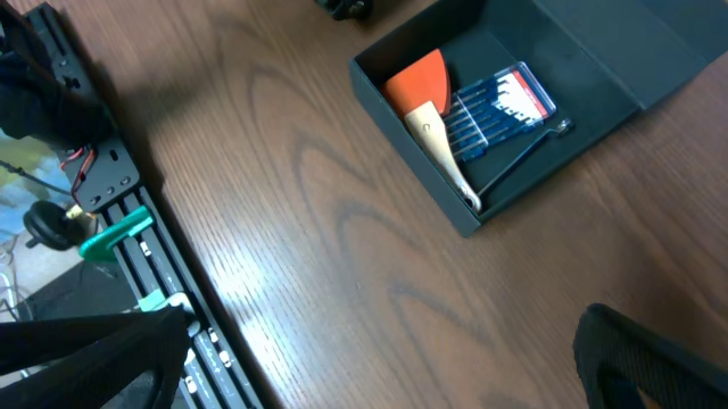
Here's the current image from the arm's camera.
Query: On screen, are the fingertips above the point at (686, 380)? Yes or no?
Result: yes
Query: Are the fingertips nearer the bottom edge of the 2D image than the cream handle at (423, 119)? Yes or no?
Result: yes
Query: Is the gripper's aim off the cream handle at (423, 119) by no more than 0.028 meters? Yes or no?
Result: no
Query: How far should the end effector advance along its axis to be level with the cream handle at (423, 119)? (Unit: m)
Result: 0.305 meters
